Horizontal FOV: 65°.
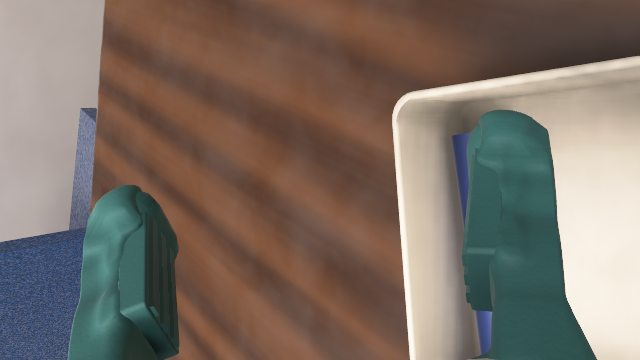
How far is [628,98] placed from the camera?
0.178 m

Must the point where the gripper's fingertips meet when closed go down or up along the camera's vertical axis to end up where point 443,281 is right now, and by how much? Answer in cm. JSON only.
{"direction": "down", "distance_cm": 4.1}

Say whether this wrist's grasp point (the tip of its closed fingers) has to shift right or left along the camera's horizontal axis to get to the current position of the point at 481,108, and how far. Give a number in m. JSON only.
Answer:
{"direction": "right", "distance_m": 0.071}

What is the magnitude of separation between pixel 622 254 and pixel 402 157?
0.088m

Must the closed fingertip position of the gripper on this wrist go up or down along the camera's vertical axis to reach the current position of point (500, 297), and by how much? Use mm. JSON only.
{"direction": "down", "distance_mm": 17}

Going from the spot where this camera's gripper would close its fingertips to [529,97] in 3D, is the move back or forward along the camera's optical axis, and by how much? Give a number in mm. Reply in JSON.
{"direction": "forward", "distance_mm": 77}

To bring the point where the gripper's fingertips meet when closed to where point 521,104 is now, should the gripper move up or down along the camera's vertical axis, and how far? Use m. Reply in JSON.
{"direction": "up", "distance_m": 0.032}

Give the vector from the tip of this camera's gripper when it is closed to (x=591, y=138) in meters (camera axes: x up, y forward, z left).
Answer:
(0.017, 0.065, -0.103)

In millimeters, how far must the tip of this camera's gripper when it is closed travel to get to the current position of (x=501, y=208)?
48

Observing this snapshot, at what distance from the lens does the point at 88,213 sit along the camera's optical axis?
1.323 metres

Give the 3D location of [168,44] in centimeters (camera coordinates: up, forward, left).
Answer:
(10.3, 38.6, 11.6)

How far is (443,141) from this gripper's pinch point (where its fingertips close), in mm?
102

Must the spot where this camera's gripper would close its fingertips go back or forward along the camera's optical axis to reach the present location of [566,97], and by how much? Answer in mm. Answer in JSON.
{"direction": "forward", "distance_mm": 69}

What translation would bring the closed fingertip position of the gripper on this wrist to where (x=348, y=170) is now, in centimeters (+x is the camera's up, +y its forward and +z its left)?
(0.6, 15.3, -1.7)

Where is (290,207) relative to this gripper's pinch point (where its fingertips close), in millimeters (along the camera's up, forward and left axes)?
(-16, 188, 16)

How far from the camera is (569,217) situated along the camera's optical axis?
0.644ft

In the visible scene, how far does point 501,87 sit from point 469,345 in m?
0.120

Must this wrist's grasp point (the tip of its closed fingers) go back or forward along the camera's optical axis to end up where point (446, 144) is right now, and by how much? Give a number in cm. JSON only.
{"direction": "forward", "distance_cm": 8.8}

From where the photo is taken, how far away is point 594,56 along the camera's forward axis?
18.8 cm

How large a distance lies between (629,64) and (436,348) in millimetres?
125
